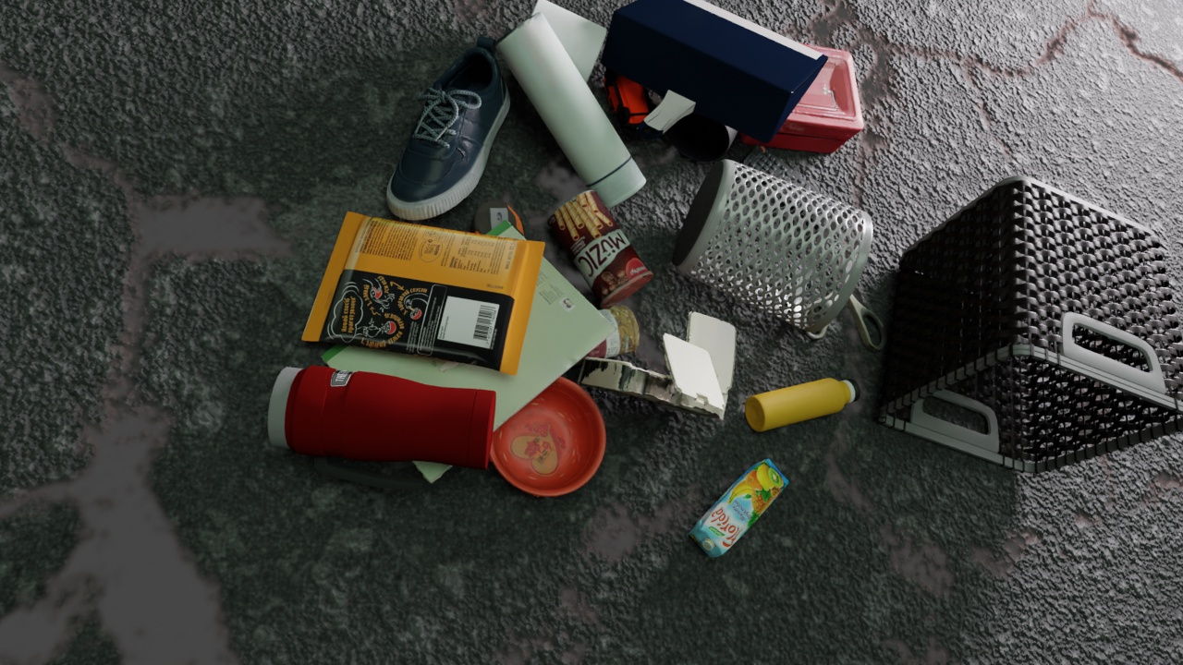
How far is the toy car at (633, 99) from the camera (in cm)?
107.7
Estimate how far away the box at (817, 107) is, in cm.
114.6
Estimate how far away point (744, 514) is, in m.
0.923
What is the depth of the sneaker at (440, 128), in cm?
95.1
